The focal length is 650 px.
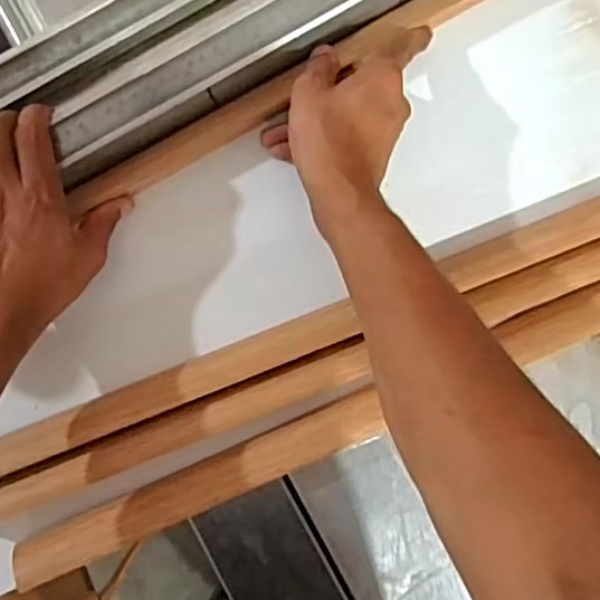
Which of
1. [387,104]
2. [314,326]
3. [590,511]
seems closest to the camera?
[590,511]

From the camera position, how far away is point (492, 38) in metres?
0.479

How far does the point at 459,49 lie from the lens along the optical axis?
480 mm

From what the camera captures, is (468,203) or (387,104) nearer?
(387,104)

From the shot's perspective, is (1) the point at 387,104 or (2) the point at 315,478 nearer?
(1) the point at 387,104

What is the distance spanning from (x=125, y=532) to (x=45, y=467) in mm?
71

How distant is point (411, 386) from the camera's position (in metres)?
0.331

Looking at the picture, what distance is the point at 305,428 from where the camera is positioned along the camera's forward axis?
45.0cm

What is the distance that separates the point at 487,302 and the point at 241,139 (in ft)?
0.662

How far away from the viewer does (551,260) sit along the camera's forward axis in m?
0.460

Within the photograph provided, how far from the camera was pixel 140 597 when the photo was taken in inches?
50.36

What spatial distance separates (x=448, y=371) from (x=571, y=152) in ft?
0.803

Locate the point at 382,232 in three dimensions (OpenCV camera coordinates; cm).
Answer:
(4.4, -3.8, 37.0)

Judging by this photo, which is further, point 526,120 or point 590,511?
point 526,120

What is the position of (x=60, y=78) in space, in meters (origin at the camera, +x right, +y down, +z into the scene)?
(-0.158, -0.146, 0.411)

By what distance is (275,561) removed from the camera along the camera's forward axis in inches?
18.47

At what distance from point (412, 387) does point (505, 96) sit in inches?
10.12

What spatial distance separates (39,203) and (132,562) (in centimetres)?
108.2

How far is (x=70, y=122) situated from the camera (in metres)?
0.408

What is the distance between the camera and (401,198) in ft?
1.562

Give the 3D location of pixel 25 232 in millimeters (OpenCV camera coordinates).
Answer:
(-171, -42, 389)

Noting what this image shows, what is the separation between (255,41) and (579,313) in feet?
0.925

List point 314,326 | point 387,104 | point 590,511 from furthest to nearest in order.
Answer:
point 314,326 → point 387,104 → point 590,511
